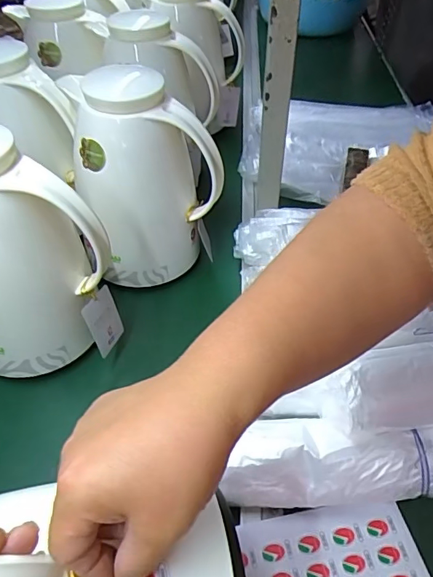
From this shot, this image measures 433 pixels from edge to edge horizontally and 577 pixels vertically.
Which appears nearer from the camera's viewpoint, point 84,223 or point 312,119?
point 84,223

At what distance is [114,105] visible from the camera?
0.469m

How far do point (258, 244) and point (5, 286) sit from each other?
303 millimetres

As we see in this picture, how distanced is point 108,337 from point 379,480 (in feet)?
1.039

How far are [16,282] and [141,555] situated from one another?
0.347m

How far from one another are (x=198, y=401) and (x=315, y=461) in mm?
236

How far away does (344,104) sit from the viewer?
3.304ft

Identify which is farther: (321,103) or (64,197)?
(321,103)

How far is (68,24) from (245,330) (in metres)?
0.685

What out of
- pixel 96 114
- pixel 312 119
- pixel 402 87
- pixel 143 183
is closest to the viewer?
pixel 96 114

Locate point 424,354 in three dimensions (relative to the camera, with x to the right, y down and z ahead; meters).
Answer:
(0.199, 0.063, 0.438)

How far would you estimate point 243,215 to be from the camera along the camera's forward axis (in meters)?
0.795

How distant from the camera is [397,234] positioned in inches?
10.53

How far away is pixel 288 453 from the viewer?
40.8 cm

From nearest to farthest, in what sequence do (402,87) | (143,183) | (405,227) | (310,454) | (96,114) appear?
(405,227)
(310,454)
(96,114)
(143,183)
(402,87)

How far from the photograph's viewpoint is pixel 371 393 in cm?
40.3

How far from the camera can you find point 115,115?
47.9cm

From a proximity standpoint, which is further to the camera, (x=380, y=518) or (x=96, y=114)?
(x=96, y=114)

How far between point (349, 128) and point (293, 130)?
125 millimetres

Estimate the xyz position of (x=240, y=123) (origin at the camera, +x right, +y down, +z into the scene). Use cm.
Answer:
(4.8, -33.3, 91.8)

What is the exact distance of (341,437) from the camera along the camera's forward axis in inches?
16.20

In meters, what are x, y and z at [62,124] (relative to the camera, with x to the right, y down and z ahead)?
(-0.198, -0.210, 0.585)

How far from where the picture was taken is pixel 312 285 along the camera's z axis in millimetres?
248
